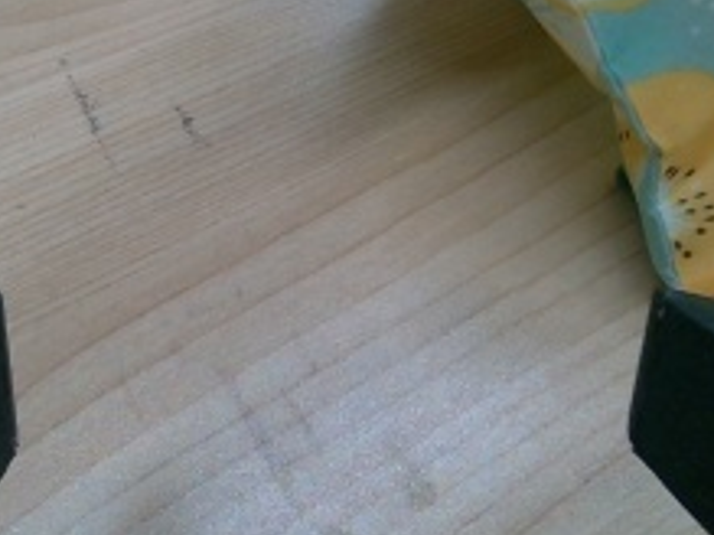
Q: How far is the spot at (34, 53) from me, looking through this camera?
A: 178 millimeters.
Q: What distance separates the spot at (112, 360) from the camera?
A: 138 millimeters.
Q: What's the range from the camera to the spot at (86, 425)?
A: 131 millimeters.
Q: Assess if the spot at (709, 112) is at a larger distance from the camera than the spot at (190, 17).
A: Nope.
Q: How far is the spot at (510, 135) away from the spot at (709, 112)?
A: 39 millimeters.
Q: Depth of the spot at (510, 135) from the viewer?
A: 169 millimeters.
